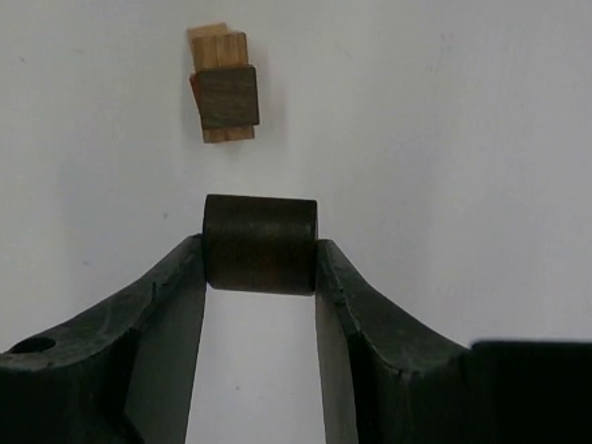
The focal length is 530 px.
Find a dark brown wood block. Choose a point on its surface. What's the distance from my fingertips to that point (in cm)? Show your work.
Where the fingertips would meet: pixel (260, 246), depth ≈ 14.9 cm
Dark brown wood block: pixel (259, 243), depth ≈ 13.9 cm
Forward = object depth − fingertip depth = 13.9 − 14.9 = -1.0 cm
Right of the fingertips ≈ 0.0 cm
Down from the fingertips ≈ -0.2 cm
Distance = √(forward² + right² + down²) = √((-1.0)² + 0.0² + (-0.2)²) = 1.0 cm
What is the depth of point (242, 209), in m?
0.141
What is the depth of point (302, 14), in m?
0.342
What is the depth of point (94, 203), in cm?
36.7
